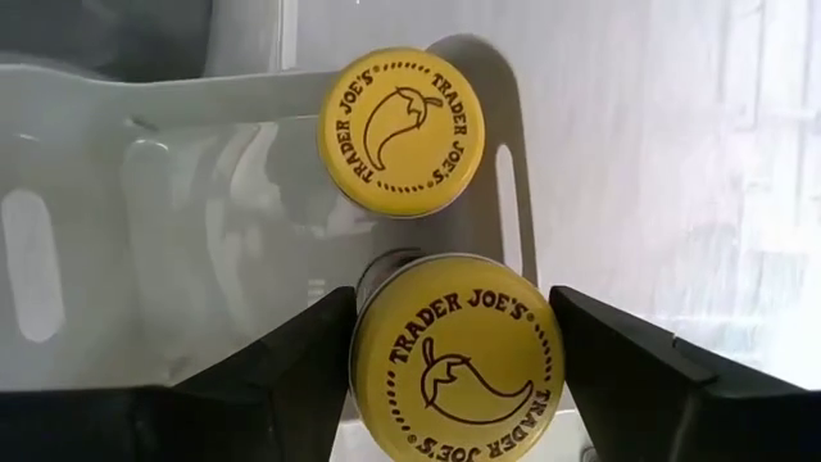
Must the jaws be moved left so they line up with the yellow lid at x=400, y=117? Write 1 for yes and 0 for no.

1

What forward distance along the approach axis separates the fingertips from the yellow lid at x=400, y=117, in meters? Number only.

0.029

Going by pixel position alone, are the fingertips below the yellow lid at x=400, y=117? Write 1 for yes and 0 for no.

1

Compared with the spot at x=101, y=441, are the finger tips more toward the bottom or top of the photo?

top

